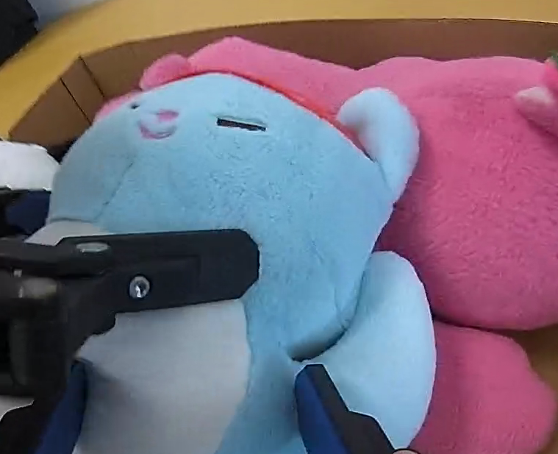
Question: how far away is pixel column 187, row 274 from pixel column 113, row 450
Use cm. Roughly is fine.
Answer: That's roughly 6 cm.

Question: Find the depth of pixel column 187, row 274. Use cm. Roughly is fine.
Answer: Around 11 cm.

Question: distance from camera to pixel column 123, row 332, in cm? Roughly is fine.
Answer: The camera is 12 cm from pixel column 123, row 332.

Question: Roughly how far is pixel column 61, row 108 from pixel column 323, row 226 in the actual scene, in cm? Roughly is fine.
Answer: approx 31 cm

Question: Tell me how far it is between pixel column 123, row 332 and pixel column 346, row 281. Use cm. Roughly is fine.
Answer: About 7 cm apart.

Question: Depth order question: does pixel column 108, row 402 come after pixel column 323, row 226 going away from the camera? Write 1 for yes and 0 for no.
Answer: 0

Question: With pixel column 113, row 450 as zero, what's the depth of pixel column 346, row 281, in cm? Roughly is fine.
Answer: 4 cm behind.

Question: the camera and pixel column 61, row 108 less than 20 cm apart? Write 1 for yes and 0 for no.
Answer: 0

